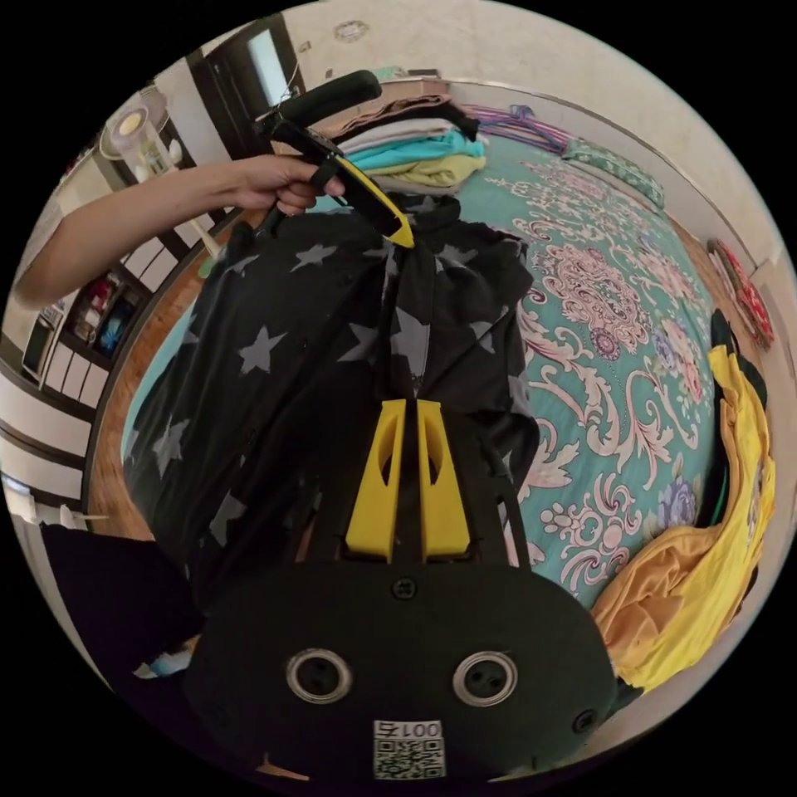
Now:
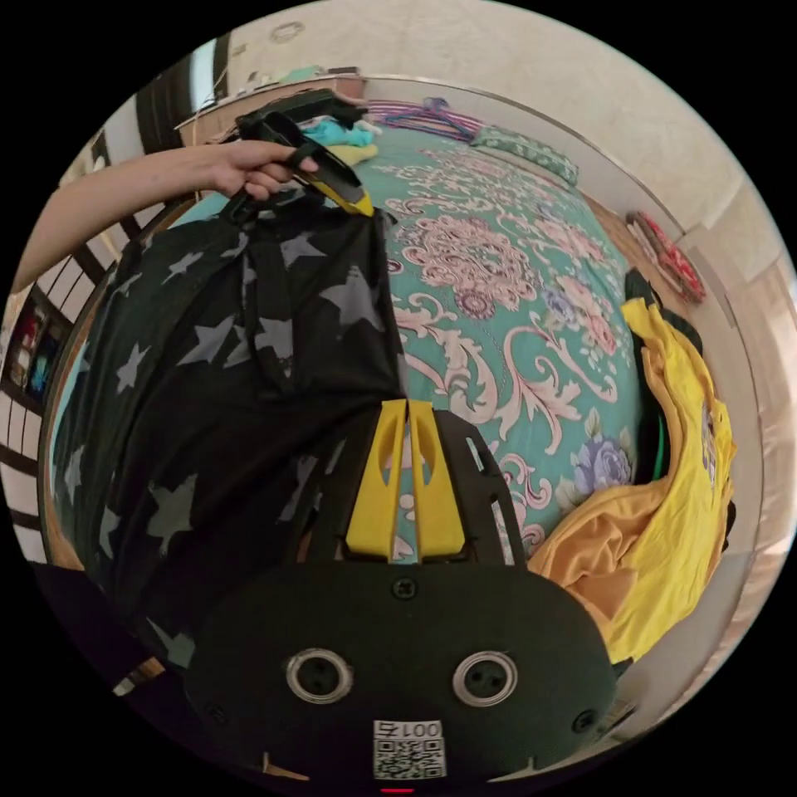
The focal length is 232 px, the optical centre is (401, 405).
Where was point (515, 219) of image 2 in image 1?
[624, 252]
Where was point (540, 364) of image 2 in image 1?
[649, 408]
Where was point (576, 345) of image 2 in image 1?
[674, 392]
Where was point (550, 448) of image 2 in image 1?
[647, 484]
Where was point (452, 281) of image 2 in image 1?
[587, 319]
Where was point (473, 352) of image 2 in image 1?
[605, 391]
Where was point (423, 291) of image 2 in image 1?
[565, 326]
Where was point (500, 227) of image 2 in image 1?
[614, 261]
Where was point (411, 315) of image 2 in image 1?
[558, 349]
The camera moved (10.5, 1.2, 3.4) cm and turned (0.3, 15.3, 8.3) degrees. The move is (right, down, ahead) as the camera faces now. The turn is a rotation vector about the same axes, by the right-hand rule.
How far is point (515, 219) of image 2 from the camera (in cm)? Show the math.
Same point in image 1: (624, 252)
Lens distortion: too large to triangulate
Estimated depth: about 42.0 cm
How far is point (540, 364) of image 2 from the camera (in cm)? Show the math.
Same point in image 1: (649, 408)
Lens distortion: too large to triangulate
Estimated depth: about 27.1 cm
